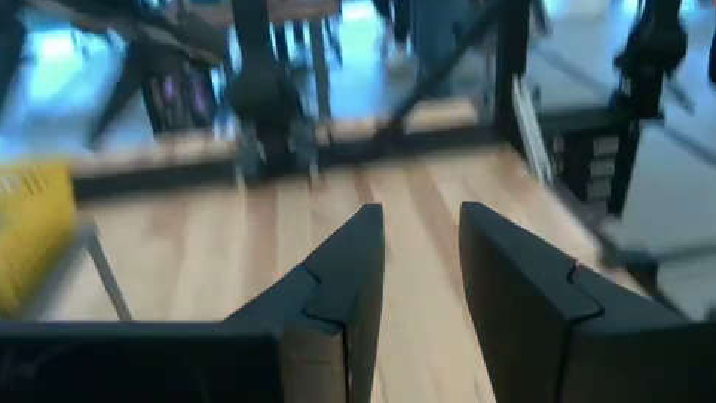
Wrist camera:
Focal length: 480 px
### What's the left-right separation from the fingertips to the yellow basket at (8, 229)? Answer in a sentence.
To line the gripper up with the yellow basket at (8, 229), it needs to move 23.6 cm left.

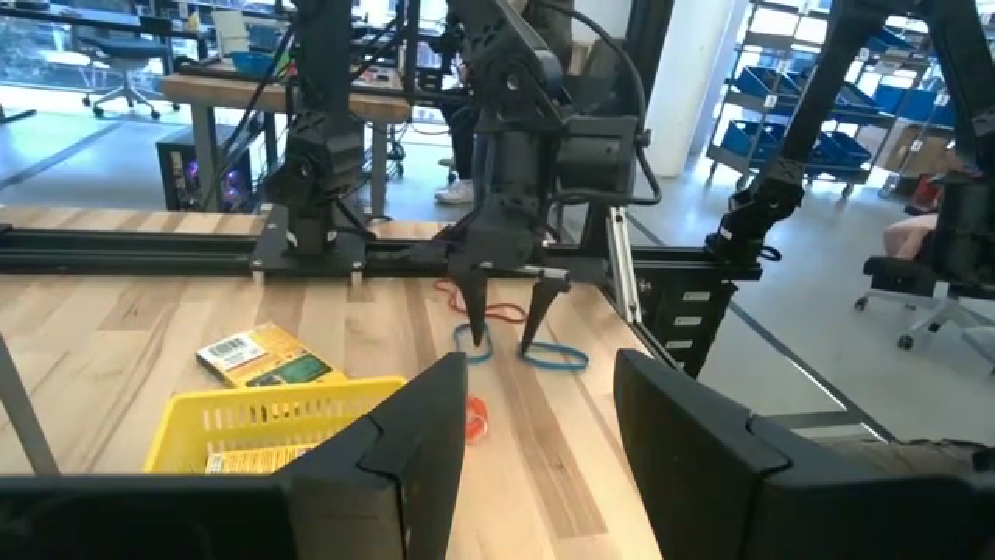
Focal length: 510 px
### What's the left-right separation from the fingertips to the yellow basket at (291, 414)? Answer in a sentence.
To line the gripper up with the yellow basket at (291, 414), it needs to move 15.6 cm left.

